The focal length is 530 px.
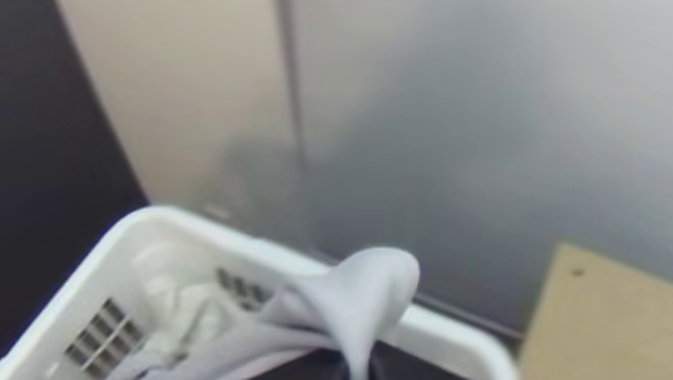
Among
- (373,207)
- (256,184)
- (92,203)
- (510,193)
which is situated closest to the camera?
(510,193)

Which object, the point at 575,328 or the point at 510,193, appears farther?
the point at 510,193

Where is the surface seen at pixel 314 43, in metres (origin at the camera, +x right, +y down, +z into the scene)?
(-0.028, -0.182, 0.639)

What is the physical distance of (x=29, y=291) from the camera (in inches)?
42.07

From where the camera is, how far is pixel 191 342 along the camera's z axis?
49.5 cm

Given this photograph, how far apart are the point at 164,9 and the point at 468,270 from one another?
61.2cm

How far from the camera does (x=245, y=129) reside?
2.780 feet

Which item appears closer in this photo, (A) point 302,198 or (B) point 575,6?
(B) point 575,6

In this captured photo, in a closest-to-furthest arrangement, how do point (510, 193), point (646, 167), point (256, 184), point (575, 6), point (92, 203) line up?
point (575, 6) < point (646, 167) < point (510, 193) < point (256, 184) < point (92, 203)

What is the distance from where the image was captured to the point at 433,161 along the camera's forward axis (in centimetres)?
66.5

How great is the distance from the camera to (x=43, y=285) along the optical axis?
1.105 meters

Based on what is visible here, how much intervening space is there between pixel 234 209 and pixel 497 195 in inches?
22.93

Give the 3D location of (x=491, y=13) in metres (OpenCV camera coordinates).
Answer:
(0.151, -0.175, 0.483)

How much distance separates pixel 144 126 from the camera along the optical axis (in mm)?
1037

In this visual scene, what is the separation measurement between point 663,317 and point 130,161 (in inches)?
45.15

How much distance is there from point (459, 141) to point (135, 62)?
0.612 metres

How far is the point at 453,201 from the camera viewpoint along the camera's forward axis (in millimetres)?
690

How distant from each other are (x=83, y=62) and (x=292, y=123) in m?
0.555

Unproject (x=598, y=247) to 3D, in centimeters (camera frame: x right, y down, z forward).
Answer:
(32.4, 6.8, 59.3)

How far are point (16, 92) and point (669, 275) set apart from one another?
3.699 feet

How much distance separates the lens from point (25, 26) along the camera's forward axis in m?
0.852

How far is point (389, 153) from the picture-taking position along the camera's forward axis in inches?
27.54

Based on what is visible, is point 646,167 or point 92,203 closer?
point 646,167
